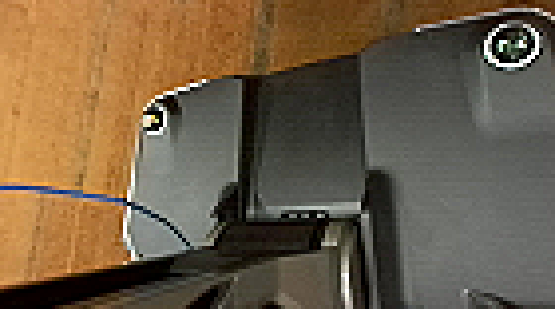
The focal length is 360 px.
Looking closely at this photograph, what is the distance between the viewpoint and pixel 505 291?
34.2cm

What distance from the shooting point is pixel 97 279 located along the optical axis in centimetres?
26.3

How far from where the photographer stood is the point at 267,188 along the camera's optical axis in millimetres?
527

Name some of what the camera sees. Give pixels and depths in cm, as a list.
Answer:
- wood floor (53,104): 124.6 cm

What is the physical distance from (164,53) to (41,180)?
24.73 inches

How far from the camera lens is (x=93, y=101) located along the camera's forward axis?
115.2 cm

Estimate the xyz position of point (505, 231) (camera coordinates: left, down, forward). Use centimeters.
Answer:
(-23.1, 7.9, 35.3)

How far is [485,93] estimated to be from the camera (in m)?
0.385

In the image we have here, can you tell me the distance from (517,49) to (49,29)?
57.99 inches

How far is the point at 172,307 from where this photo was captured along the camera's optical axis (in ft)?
0.648

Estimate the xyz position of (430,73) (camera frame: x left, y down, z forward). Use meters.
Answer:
(-0.184, -0.098, 0.419)

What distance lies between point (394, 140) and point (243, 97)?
0.812 ft

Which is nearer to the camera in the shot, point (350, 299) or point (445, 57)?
point (350, 299)

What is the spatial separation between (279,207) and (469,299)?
25.4 cm

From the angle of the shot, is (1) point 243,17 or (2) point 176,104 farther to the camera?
(1) point 243,17

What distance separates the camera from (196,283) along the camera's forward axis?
21.7 centimetres

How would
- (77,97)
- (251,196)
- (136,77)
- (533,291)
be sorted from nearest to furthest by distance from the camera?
(533,291)
(251,196)
(136,77)
(77,97)

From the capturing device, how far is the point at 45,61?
1.301 metres
